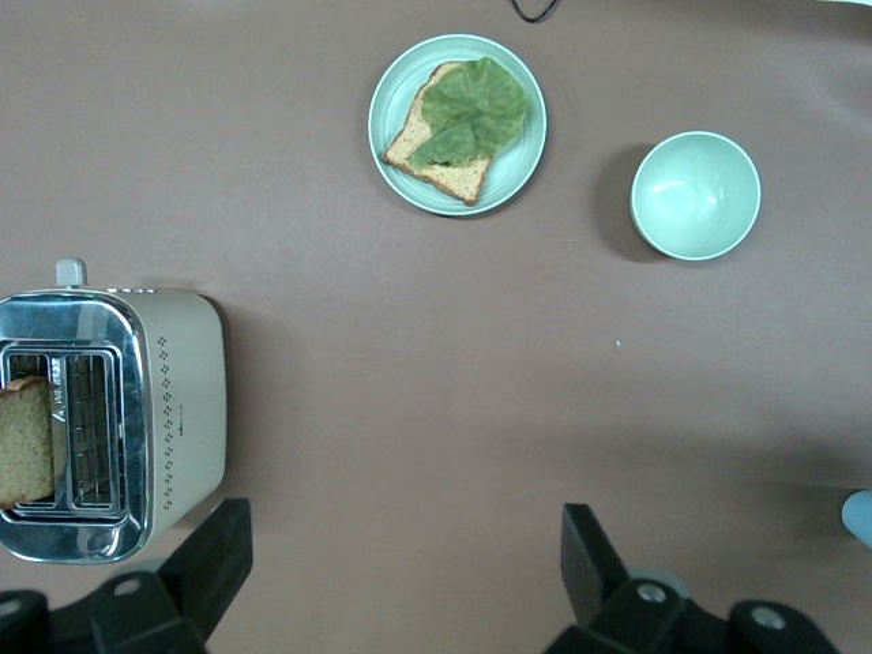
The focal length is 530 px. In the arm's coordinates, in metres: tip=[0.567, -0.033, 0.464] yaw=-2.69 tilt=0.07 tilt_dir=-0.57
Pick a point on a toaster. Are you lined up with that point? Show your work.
Toaster: at (179, 410)
Going straight down, the gripper lands at: (446, 372)
Error right in the picture ≈ -0.260 m
Error up in the picture ≈ -0.021 m
Picture right, in the arm's axes = (cos(yaw), sin(yaw)) = (cos(-2.69), sin(-2.69)) = (-0.900, -0.436)
Picture up, in the arm's axes = (-sin(yaw), cos(yaw)) = (0.436, -0.900)
Move = error right × picture right + error up × picture up = -0.260 × (-0.900, -0.436) + (-0.021) × (0.436, -0.900) = (0.225, 0.132) m
Goal = tip + move = (0.567, -0.033) + (0.225, 0.132) = (0.792, 0.099) m
Distance to move = √(0.225² + 0.132²) = 0.261 m
Lined up (within 0.02 m)? 0.261 ≥ 0.02, so no
